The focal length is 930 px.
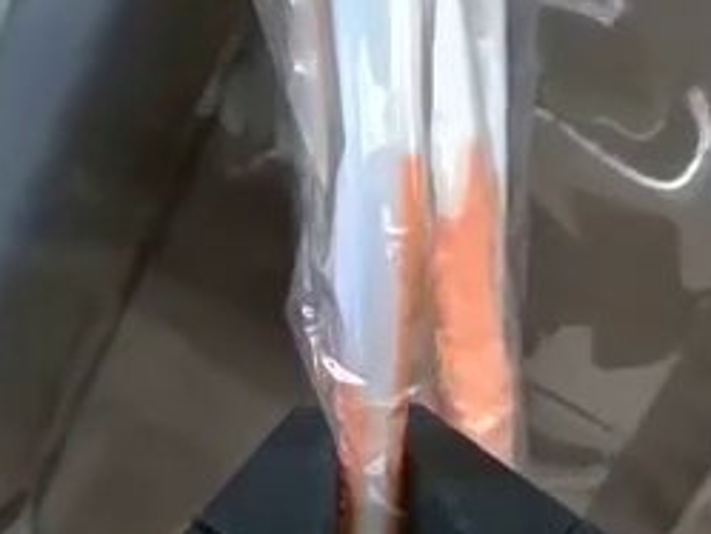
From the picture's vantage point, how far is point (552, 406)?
186mm

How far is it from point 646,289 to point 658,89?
0.037 m

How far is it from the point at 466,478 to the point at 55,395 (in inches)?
5.06

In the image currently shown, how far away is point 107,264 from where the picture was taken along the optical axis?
18.6 centimetres

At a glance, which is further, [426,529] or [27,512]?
[27,512]

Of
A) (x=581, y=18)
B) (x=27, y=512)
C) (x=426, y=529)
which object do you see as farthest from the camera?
(x=27, y=512)

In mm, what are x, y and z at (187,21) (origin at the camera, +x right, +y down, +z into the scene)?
(-32, -46, 175)

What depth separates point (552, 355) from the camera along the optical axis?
184mm

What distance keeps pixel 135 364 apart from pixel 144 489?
0.091 ft

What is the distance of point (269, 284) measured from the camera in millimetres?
186

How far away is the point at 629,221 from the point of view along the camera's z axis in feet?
0.586

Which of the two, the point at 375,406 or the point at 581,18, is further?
the point at 581,18

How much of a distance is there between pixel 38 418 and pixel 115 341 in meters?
0.023

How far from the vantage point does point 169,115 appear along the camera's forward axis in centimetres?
18.0

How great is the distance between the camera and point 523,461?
18.8 cm

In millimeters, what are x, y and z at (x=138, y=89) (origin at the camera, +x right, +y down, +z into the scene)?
(-42, -34, 176)

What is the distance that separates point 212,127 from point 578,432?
3.68 inches

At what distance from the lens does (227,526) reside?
74 millimetres

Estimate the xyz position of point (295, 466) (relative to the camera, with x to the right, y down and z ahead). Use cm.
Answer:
(-0.6, 1.9, 8.7)

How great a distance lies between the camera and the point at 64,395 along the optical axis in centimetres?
19.3

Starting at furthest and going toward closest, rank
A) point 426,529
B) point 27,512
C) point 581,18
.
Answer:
point 27,512
point 581,18
point 426,529

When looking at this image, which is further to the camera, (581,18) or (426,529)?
(581,18)
